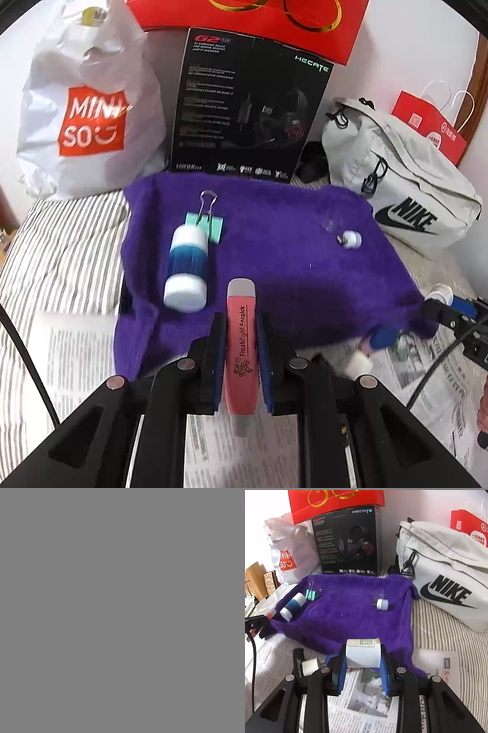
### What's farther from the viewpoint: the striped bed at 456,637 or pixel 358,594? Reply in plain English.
Of the striped bed at 456,637 and pixel 358,594, the more remote from the camera is pixel 358,594.

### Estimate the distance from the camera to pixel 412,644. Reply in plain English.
Pixel 412,644 sits 164mm from the camera.

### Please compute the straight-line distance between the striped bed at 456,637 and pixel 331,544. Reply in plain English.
Pixel 331,544 lies at a distance from the striped bed at 456,637 of about 430mm.

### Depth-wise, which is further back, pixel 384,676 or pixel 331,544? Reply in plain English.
Comparing pixel 331,544 and pixel 384,676, the more distant object is pixel 331,544.

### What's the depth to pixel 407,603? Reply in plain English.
Pixel 407,603 has a depth from the camera of 228mm.

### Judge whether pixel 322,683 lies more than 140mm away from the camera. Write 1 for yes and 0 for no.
0

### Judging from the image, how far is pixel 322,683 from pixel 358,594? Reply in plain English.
Going straight from pixel 322,683 to pixel 358,594 covers 260mm.

